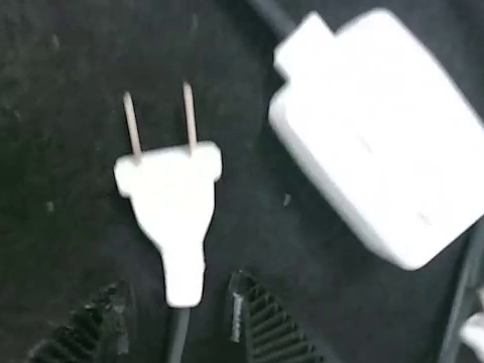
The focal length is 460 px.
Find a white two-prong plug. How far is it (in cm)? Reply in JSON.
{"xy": [169, 200], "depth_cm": 11.0}
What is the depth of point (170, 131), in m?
0.109
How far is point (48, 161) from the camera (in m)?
0.110
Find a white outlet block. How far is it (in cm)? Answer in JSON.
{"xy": [386, 134], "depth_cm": 9.4}
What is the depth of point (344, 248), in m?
0.122
